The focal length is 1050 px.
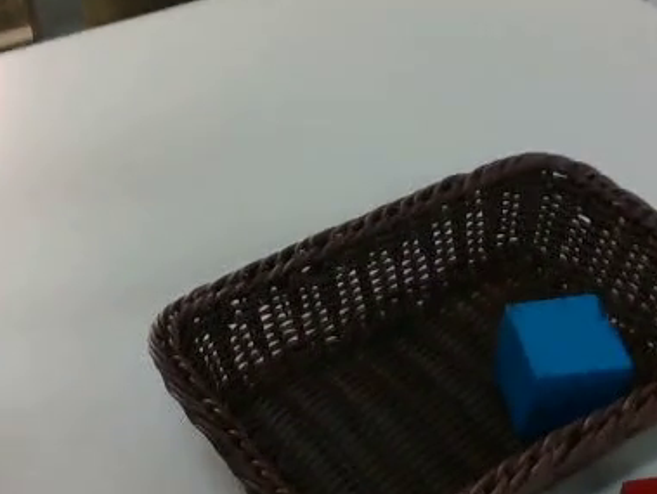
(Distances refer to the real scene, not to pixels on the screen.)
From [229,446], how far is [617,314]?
0.266 m

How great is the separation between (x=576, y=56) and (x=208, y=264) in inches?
15.21

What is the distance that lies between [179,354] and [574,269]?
0.259m

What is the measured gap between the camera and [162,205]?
2.365 feet

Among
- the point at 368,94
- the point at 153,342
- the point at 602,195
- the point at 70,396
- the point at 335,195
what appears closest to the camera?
the point at 153,342

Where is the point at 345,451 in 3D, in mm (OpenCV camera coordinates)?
(9, 106, 542)

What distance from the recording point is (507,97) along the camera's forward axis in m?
0.834

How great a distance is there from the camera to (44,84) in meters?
0.843

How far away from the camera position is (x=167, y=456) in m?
0.548

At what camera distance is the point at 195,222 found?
70.6 centimetres

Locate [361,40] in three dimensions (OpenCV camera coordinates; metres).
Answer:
(0.027, -0.173, 0.906)

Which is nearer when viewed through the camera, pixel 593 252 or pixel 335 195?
pixel 593 252

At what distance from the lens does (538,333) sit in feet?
1.760

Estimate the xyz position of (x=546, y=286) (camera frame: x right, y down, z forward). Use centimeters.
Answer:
(13.1, 2.4, 64.5)

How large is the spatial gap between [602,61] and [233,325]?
458 millimetres

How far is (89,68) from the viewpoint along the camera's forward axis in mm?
864

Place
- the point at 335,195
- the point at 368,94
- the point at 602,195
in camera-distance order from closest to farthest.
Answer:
the point at 602,195 → the point at 335,195 → the point at 368,94

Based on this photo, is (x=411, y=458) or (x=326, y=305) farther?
(x=326, y=305)

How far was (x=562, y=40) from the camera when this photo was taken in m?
0.907

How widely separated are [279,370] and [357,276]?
70mm

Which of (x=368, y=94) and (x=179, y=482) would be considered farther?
(x=368, y=94)

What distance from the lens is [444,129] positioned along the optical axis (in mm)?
800

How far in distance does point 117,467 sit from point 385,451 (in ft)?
0.460
